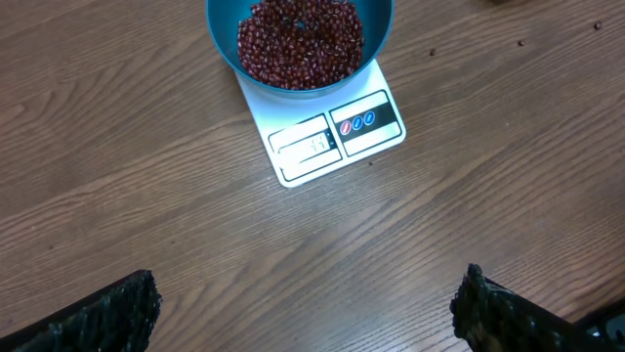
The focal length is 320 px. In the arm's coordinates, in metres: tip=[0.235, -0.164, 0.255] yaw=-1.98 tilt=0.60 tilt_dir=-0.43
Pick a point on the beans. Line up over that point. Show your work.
Beans: at (298, 40)
Where the gripper would land: (308, 241)
Gap right in the image ≈ -0.013 m
Gap up in the image ≈ 0.207 m
Image right, in the arm's axes = (cos(yaw), sin(yaw)) = (cos(-1.98), sin(-1.98)) = (-0.398, -0.917)
Image up, in the arm's axes = (-sin(yaw), cos(yaw)) = (0.917, -0.398)
Move = gap right × image right + gap up × image up = -0.013 × (-0.398, -0.917) + 0.207 × (0.917, -0.398) = (0.195, -0.070) m
Target = tip + move = (0.235, -0.164) + (0.195, -0.070) = (0.430, -0.234) m
Length of the move = √(0.195² + (-0.070)²) = 0.207 m
Lined up before moving (within 0.02 m)? 0.207 ≥ 0.02, so no
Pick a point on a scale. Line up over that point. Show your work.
Scale: at (332, 138)
Where the gripper would land: (308, 241)
Gap right in the image ≈ 0.025 m
Gap up in the image ≈ 0.113 m
Image right, in the arm's axes = (cos(yaw), sin(yaw)) = (cos(-1.98), sin(-1.98)) = (-0.398, -0.917)
Image up, in the arm's axes = (-sin(yaw), cos(yaw)) = (0.917, -0.398)
Move = gap right × image right + gap up × image up = 0.025 × (-0.398, -0.917) + 0.113 × (0.917, -0.398) = (0.094, -0.068) m
Target = tip + move = (0.235, -0.164) + (0.094, -0.068) = (0.329, -0.232) m
Length of the move = √(0.094² + (-0.068)²) = 0.116 m
Lined up before moving (within 0.02 m)? 0.116 ≥ 0.02, so no
